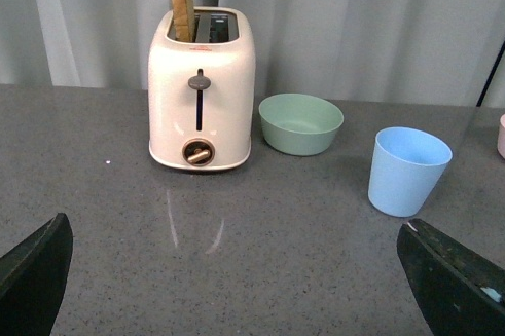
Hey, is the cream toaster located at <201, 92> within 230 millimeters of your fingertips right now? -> No.
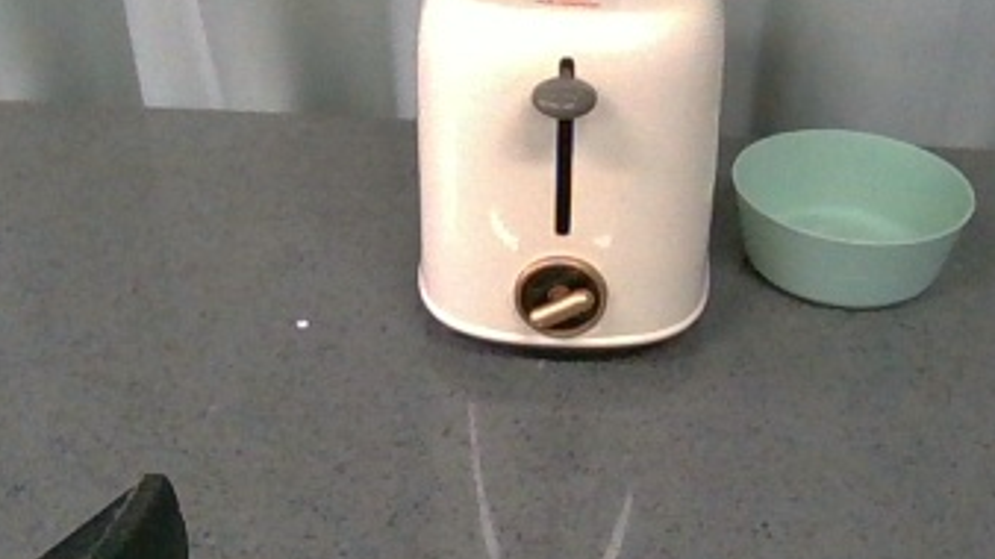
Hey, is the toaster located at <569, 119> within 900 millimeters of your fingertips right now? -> Yes.
